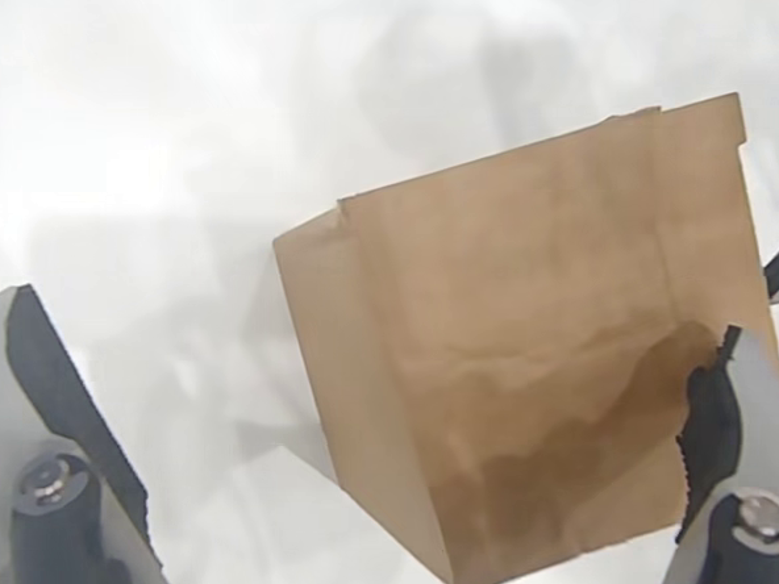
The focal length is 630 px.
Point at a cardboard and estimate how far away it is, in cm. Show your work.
Location: (504, 328)
Edges: (497, 156), (614, 542)
Span in pixels = sqrt((614 - 497)^2 + (542 - 156)^2) = 403 px
Real span: about 8.3 cm
Depth = focal length * real span / span in pixels = 630 * 8.3 / 403 = 13.0 cm
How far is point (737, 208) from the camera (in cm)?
13.2
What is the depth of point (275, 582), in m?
0.192
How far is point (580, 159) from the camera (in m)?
0.125
